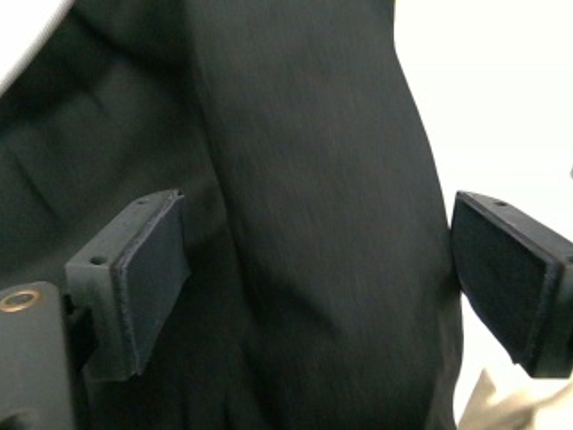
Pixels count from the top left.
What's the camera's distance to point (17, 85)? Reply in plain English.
The camera sees point (17, 85) at a depth of 160 mm.
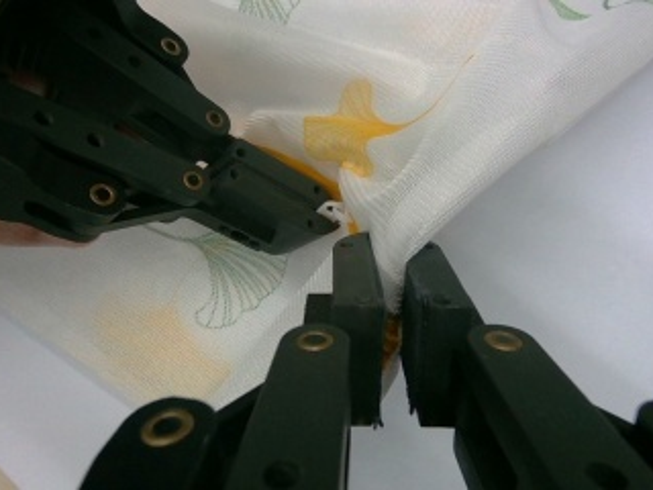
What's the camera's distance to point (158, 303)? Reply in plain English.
The camera sees point (158, 303) at a depth of 164 mm.
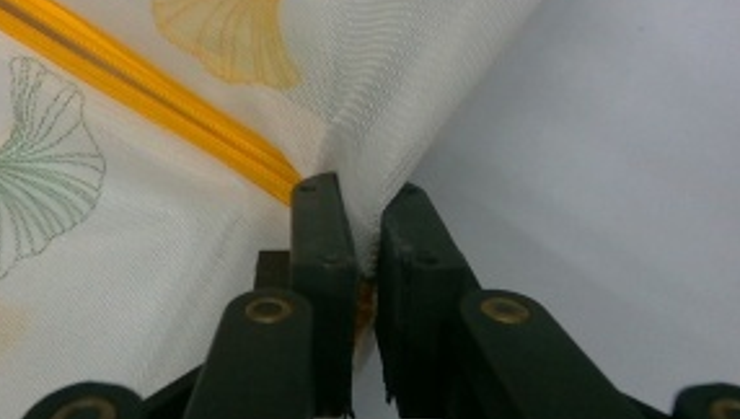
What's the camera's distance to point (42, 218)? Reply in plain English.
The camera sees point (42, 218) at a depth of 120 mm.
